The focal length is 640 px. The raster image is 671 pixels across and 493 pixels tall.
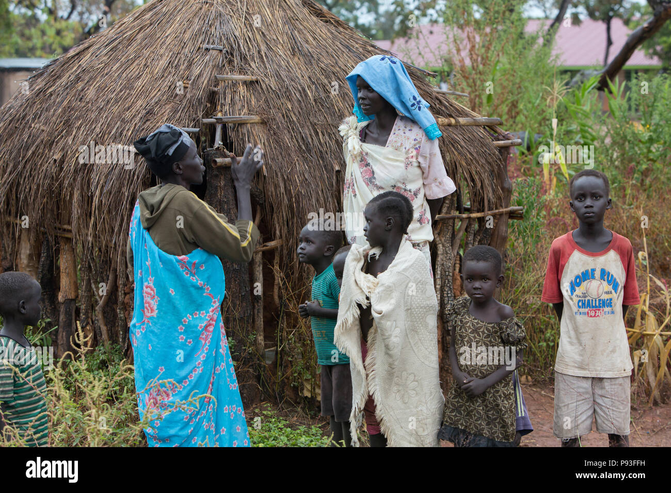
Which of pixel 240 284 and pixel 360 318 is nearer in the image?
pixel 360 318

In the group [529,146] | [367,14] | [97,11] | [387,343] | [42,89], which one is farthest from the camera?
[367,14]

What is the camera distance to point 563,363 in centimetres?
342

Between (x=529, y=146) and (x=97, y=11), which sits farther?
(x=97, y=11)

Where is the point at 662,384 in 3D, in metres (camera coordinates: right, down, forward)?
(2.61, 1.10, 5.12)

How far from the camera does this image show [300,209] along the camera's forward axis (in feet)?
14.7

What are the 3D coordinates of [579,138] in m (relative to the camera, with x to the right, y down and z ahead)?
(3.28, -1.45, 8.66)

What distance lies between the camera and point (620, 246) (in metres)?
3.36

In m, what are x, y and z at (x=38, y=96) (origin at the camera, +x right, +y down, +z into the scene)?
(-2.52, -1.27, 5.47)

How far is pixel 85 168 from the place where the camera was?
182 inches

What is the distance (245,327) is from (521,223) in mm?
2931

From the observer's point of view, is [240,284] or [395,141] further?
[240,284]

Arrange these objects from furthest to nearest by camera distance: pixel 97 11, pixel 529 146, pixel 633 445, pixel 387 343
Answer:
pixel 97 11
pixel 529 146
pixel 633 445
pixel 387 343

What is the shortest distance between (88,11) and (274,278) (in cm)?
1899

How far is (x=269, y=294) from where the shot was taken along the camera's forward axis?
201 inches

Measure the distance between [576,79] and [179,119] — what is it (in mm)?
8933

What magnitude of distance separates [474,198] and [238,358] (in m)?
2.14

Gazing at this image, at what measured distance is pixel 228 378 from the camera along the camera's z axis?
3234mm

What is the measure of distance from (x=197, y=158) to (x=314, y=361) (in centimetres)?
202

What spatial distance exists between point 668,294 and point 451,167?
1.96 m

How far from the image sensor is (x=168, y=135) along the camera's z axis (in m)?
2.97

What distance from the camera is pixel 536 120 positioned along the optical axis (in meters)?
9.20

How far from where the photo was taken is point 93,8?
68.1 feet
